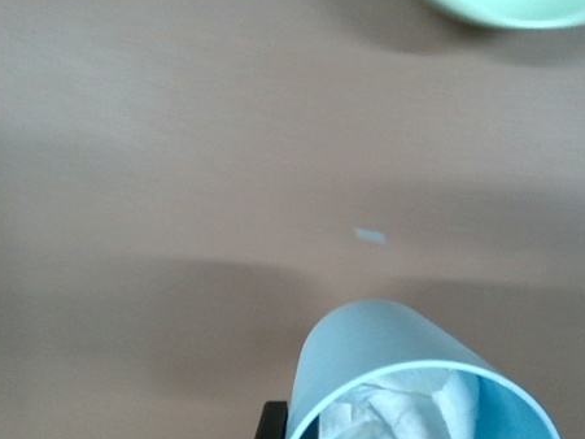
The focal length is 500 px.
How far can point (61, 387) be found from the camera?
280 mm

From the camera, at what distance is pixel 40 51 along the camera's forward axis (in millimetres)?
256

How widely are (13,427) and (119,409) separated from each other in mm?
62

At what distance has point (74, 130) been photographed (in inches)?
10.24

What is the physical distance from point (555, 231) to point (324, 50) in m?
0.152

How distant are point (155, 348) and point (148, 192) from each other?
85mm

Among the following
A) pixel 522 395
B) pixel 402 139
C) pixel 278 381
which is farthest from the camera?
pixel 278 381

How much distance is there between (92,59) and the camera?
25.5 centimetres

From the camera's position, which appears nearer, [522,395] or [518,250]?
[522,395]

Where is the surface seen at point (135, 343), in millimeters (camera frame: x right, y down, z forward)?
(-86, 68, 275)

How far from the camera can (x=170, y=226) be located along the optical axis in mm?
265

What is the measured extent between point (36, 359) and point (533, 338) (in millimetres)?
275

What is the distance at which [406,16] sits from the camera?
0.247 m

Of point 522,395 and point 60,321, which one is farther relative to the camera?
point 60,321

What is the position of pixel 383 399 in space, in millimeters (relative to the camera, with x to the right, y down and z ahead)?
(33, 65, 174)

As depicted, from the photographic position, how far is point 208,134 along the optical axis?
25.8 centimetres

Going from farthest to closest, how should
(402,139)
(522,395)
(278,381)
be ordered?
(278,381) > (402,139) > (522,395)

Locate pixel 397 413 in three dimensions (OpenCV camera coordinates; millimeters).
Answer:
(38, 70, 173)

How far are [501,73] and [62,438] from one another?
12.16 inches

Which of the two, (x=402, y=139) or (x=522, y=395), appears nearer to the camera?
(x=522, y=395)

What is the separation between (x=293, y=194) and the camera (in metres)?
0.261

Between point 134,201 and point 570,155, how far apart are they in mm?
226

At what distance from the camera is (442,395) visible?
0.571 ft
